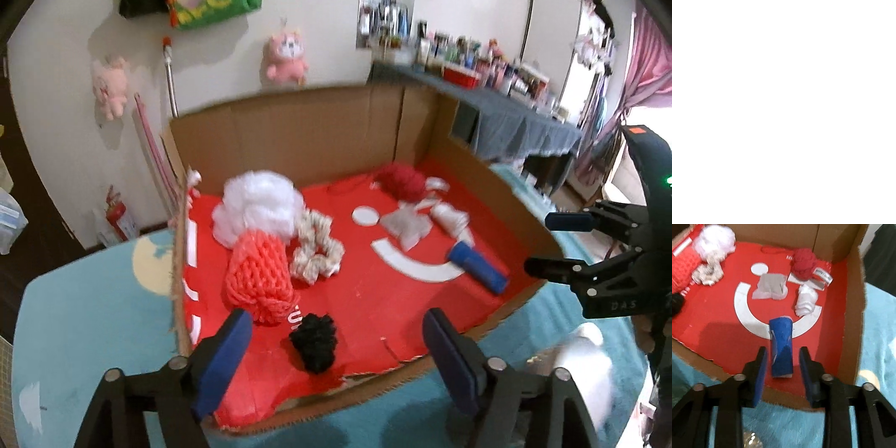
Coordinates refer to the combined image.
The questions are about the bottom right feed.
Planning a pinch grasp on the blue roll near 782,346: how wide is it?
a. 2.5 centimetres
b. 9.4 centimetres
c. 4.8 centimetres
a.
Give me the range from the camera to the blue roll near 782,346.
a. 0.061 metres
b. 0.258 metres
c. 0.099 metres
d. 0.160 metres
d.
